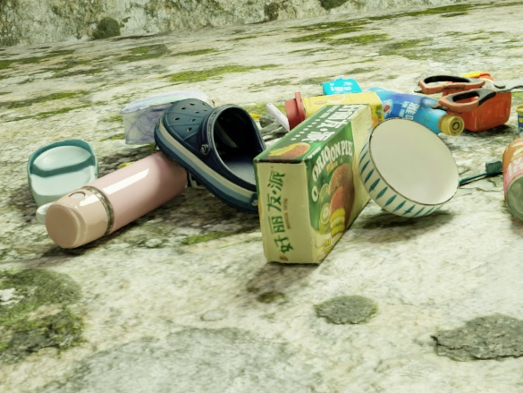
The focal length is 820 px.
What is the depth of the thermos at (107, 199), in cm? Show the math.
Opposite edges: (47, 234), (181, 167)
Real size across the line of sight ≈ 18.4 cm
Size in pixels = √((181 − 47)² + (234 − 167)²) = 150 px
Distance = focal length × real size / size in pixels = 820 × 18.4 / 150 = 100.6 cm
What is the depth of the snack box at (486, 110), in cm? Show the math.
Opposite edges: (446, 110), (510, 110)
Real size across the line of sight ≈ 9.9 cm
Size in pixels = 510 − 446 = 64 px
Distance = focal length × real size / size in pixels = 820 × 9.9 / 64 = 126.8 cm
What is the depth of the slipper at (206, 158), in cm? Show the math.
Opposite edges: (155, 128), (257, 205)
Real size across the line of sight ≈ 16.2 cm
Size in pixels = √((257 − 155)² + (205 − 128)²) = 128 px
Distance = focal length × real size / size in pixels = 820 × 16.2 / 128 = 103.8 cm
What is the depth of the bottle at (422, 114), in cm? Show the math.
Opposite edges: (369, 90), (461, 118)
Real size across the line of sight ≈ 14.7 cm
Size in pixels = √((461 − 369)² + (118 − 90)²) = 96 px
Distance = focal length × real size / size in pixels = 820 × 14.7 / 96 = 125.6 cm
